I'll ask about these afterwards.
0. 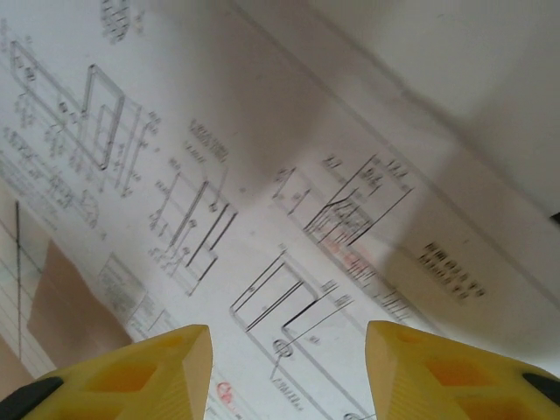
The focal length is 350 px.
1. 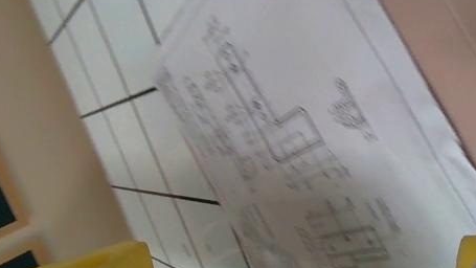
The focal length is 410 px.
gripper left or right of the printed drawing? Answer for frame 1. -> left
